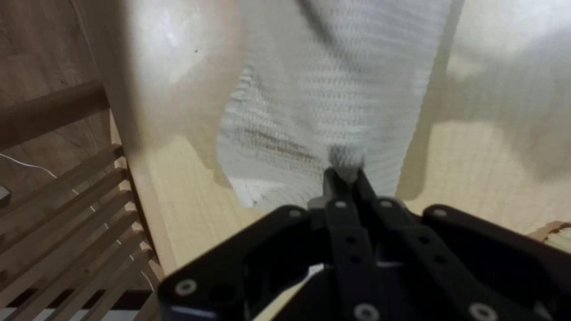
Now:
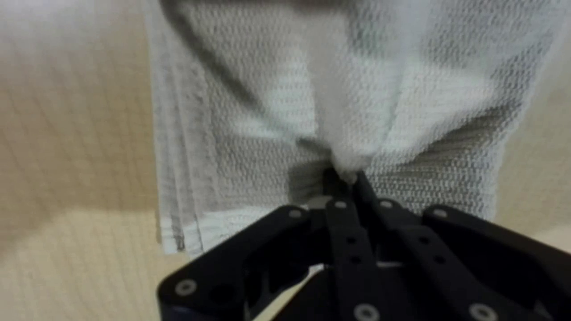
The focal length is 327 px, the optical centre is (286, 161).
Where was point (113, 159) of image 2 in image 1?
hidden
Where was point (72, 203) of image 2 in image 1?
hidden
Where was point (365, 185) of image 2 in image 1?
on the gripper
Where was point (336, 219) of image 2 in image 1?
on the gripper
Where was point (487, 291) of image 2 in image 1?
on the gripper
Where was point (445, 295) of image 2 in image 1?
on the gripper
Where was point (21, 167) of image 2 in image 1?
hidden
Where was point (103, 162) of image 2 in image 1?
hidden
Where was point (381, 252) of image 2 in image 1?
on the gripper
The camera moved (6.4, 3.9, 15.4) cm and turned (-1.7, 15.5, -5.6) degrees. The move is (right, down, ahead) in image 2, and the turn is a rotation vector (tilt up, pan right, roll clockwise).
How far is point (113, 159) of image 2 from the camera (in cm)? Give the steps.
In image 1: hidden, so can't triangulate
Depth by eye ≈ 16.1 cm
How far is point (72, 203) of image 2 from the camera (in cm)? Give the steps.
In image 1: hidden, so can't triangulate
Depth by eye ≈ 17.0 cm
